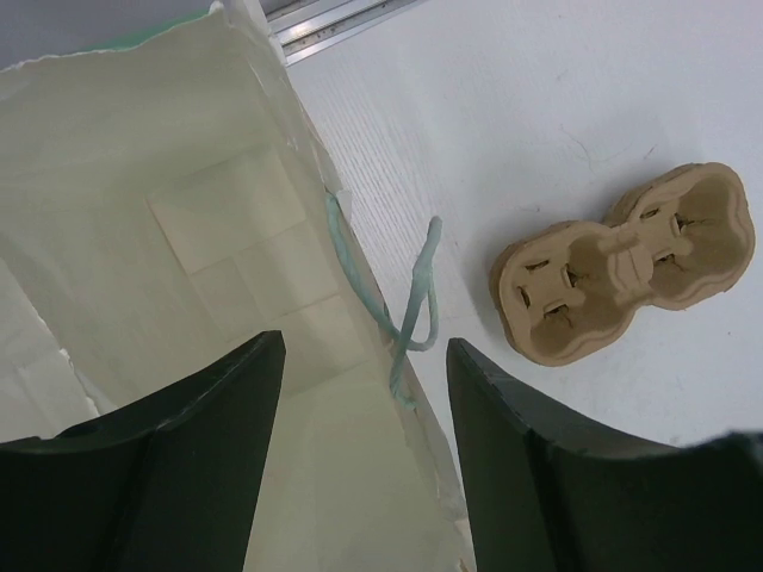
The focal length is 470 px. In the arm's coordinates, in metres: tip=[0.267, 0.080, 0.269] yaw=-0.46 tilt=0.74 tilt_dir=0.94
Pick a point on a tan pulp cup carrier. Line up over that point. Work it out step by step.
Tan pulp cup carrier: pixel (674, 244)
Going straight down, the gripper lands at: (330, 265)
Offset right in the picture ≈ 0.297 m
Offset up in the picture ≈ 0.020 m
Picture right, in the arm's axes = (cos(yaw), sin(yaw)) = (cos(-0.46), sin(-0.46)) = (0.896, -0.444)
Picture up, in the arm's axes = (-sin(yaw), cos(yaw)) = (0.444, 0.896)
Move = offset right * picture right + offset up * picture up = 0.297 * (0.896, -0.444) + 0.020 * (0.444, 0.896) = (0.275, -0.114) m
Goal = tip + move = (0.267, 0.080) + (0.275, -0.114) = (0.542, -0.034) m
Distance to move = sqrt(0.275^2 + (-0.114)^2) = 0.298 m
Lined up already (within 0.02 m)? 0.298 >= 0.02, so no
